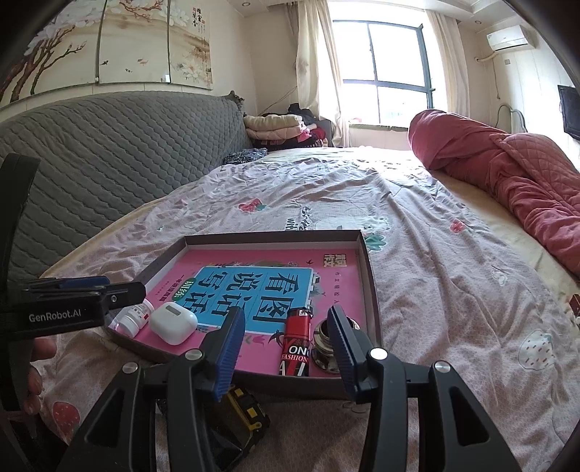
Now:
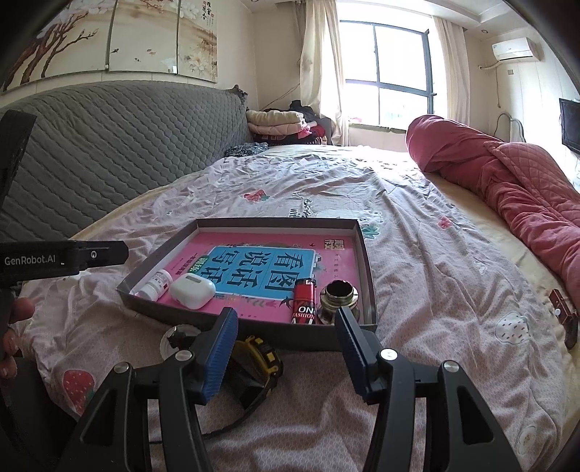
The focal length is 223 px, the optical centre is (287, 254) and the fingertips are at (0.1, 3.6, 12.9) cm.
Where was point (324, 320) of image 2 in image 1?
[319, 363]
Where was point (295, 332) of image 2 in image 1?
[284, 380]
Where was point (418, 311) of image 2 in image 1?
[434, 344]
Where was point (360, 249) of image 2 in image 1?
[364, 265]
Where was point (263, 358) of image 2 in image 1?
[244, 413]
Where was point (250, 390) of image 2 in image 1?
[227, 452]
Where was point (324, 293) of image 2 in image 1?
[319, 332]
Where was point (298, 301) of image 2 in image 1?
[289, 339]
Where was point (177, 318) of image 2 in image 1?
[156, 355]
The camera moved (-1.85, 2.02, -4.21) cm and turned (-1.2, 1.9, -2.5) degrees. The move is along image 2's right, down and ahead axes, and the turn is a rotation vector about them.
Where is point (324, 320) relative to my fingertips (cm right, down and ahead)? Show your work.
Same point in image 1: (319, 363)
Lens distortion: too large to triangulate
Estimated depth ≈ 20.6 cm
Right of the camera ≈ 3.5 cm
Down from the camera ≈ 6.4 cm
From the fingertips = (right, down, depth) - fingertips = (3.5, 6.4, 20.6) - (0.1, 3.6, 12.9) = (3.4, 2.8, 7.7) cm
Between the fingers? no
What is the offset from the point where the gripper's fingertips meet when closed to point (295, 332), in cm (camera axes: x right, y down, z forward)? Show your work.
Same point in image 1: (284, 380)
Lens distortion: too large to triangulate
Estimated depth ≈ 17.9 cm
Right of the camera ≈ 0.6 cm
Down from the camera ≈ 6.6 cm
From the fingertips = (right, down, depth) - fingertips = (0.6, 6.6, 17.9) - (0.1, 3.6, 12.9) = (0.5, 3.0, 5.0) cm
Between the fingers? no
